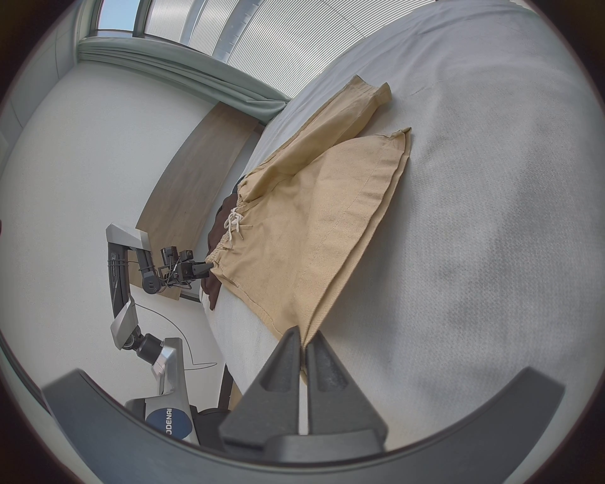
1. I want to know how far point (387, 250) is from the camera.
117 mm
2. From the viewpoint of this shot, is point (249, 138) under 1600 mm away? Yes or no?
Yes
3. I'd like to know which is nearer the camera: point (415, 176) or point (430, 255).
Point (430, 255)
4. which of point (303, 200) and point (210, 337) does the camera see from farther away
Point (210, 337)
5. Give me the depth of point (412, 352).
75 mm
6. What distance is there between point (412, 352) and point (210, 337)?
1174 mm
